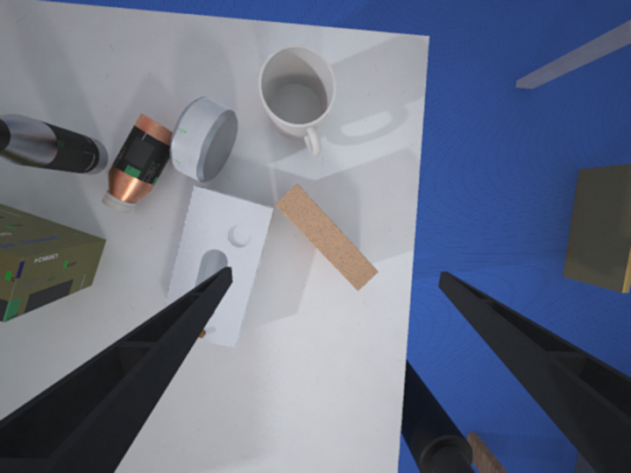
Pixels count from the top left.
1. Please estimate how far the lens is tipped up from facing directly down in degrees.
10°
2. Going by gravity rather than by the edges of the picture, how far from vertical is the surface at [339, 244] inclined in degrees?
90°
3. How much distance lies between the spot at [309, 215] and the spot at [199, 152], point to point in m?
0.12 m
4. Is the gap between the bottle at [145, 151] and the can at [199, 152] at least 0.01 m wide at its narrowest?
yes
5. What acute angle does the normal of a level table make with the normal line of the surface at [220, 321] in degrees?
0°
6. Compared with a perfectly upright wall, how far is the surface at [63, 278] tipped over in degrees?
0°
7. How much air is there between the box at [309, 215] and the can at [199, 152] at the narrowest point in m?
0.08 m
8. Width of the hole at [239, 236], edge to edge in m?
0.03 m
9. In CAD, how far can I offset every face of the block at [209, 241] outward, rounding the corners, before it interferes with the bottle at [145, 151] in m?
0.05 m
